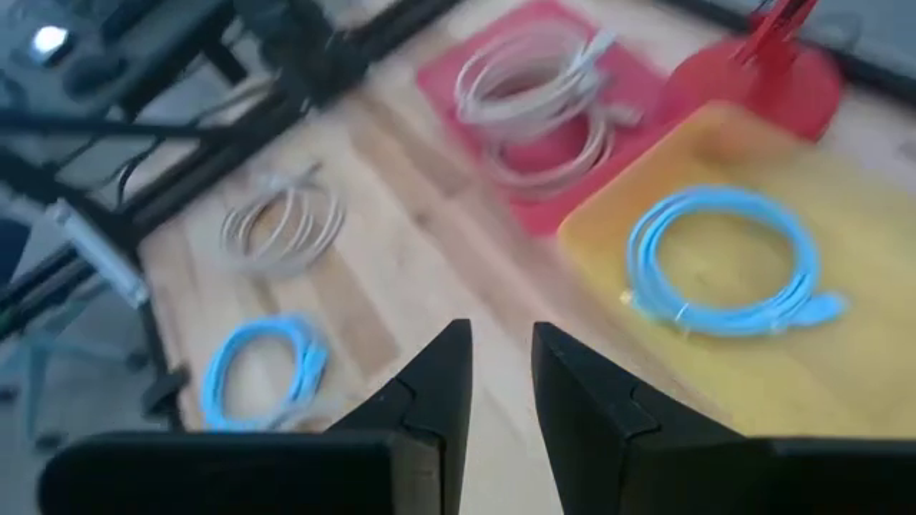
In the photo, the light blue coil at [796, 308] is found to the right of the gripper.
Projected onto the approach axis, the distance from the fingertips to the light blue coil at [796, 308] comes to 21 cm.
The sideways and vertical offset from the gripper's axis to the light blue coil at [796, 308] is 24 cm right and 10 cm down.
